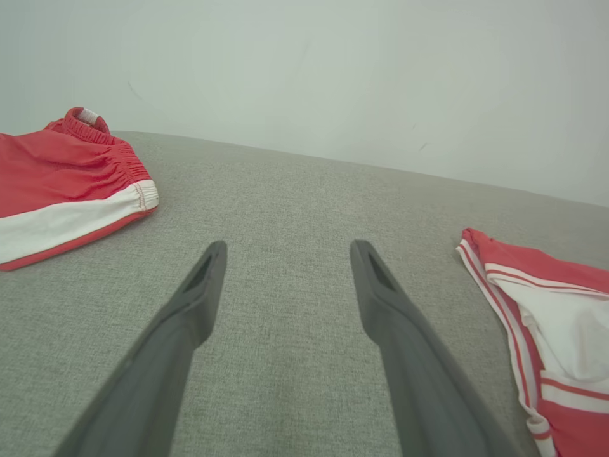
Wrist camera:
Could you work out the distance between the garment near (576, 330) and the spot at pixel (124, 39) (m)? 0.71 metres
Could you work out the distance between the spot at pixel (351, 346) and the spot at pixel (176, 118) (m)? 0.56 metres
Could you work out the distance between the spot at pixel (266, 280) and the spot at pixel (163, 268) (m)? 0.08 metres
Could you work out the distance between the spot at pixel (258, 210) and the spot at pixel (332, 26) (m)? 0.40 metres
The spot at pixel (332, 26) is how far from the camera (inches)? 21 inches
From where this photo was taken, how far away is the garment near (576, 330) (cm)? 21 centimetres
